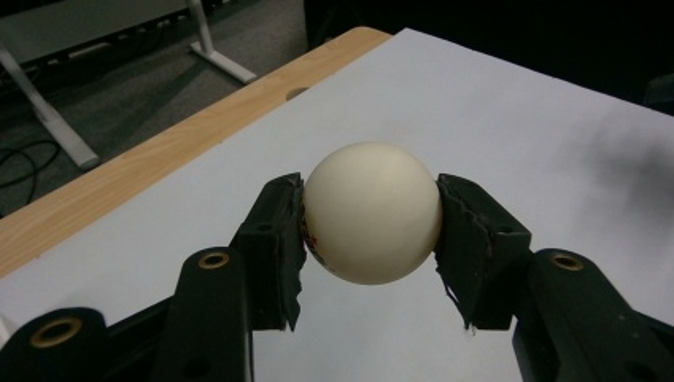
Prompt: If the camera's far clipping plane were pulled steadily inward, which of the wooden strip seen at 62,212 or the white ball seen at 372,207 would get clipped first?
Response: the wooden strip

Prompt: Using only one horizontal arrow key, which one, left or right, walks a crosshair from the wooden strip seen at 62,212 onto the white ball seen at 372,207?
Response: right

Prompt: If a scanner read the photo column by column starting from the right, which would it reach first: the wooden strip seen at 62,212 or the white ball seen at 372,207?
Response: the white ball

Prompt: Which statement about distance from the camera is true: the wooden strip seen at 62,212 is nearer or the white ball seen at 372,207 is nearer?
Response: the white ball is nearer

